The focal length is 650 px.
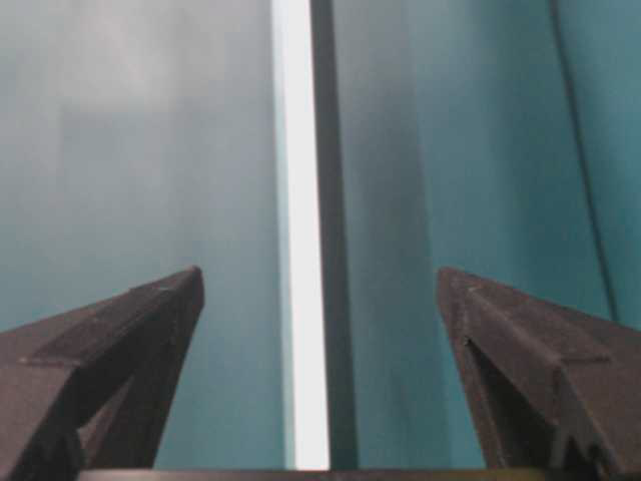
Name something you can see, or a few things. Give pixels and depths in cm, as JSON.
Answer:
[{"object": "board", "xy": [300, 250], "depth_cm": 38.4}]

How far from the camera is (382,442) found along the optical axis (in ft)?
1.153

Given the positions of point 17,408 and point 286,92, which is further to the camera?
point 286,92

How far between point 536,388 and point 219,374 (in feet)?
0.950

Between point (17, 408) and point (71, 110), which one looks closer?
point (17, 408)

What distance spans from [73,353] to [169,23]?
0.392m

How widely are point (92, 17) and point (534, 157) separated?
30.4cm

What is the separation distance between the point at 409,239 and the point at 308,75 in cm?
12.5

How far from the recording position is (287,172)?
397mm

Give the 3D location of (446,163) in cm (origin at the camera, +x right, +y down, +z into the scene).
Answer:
(8.0, -5.3, 40.0)

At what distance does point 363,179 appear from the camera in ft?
1.305

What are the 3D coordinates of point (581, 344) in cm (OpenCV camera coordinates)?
(3.7, 1.3, 9.0)

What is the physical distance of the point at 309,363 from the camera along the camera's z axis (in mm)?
366

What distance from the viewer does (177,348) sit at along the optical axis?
13.5 centimetres

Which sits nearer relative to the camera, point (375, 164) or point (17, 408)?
point (17, 408)

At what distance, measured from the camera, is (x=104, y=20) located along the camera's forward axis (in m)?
0.438

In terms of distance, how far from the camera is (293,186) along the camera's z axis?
0.394m

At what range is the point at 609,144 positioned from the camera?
400 millimetres
